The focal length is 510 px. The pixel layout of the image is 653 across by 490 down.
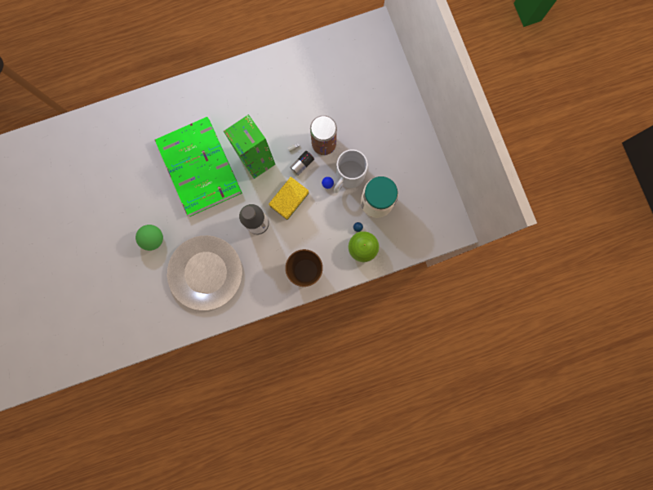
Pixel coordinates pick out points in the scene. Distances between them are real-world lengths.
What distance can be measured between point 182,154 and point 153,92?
8.11 inches

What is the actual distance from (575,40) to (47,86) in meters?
2.226

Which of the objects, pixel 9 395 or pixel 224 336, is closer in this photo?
pixel 9 395

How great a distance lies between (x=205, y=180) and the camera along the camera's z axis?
131.5cm

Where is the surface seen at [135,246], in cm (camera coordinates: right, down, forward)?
(-50.0, 0.3, 132.4)

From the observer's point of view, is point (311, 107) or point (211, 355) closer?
point (311, 107)

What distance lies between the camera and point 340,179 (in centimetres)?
126.0

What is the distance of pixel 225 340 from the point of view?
199.3 centimetres

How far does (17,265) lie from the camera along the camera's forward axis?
132.0 centimetres

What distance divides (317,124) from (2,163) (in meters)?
0.858

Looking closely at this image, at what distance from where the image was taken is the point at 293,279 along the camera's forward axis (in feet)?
4.077

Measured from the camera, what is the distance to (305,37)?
4.564 ft

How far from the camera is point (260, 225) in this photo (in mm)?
1234

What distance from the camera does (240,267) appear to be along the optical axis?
1.300 meters

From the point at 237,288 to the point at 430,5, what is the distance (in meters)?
0.800

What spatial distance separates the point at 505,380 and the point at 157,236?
4.685ft

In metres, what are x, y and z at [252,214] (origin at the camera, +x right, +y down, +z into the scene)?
(-0.171, -0.071, 1.172)

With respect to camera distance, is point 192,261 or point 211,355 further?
point 211,355

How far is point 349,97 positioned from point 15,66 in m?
1.616

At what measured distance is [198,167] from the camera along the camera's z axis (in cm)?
132.0

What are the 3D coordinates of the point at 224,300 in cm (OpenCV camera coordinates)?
(-25.9, 14.0, 129.1)
